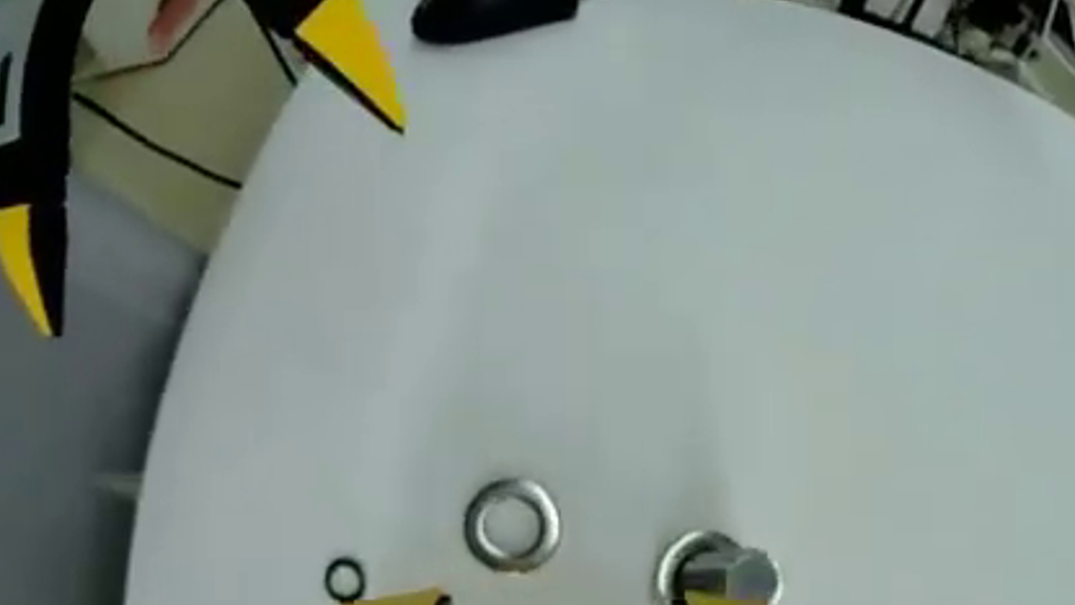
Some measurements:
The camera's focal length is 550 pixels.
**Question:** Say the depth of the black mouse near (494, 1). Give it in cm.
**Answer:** 28.8 centimeters

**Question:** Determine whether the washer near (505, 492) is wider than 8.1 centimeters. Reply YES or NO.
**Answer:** NO

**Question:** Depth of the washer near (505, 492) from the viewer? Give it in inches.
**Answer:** 8.0 inches

